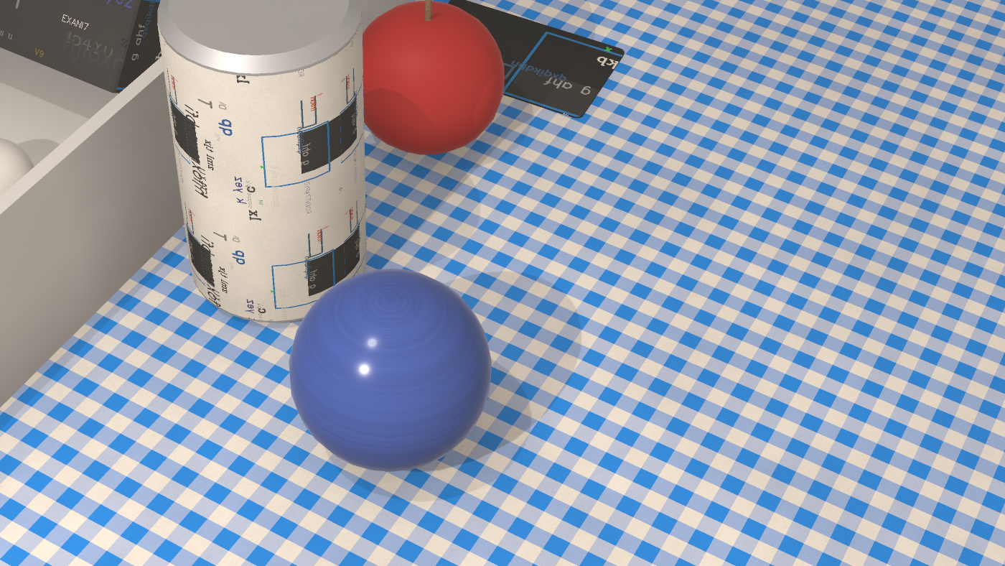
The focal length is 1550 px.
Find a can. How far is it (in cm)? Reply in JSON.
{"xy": [268, 148], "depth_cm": 50.5}
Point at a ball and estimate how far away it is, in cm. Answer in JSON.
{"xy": [390, 370], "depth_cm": 47.9}
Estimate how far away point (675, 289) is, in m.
0.59
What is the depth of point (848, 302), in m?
0.59
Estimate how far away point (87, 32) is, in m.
0.60
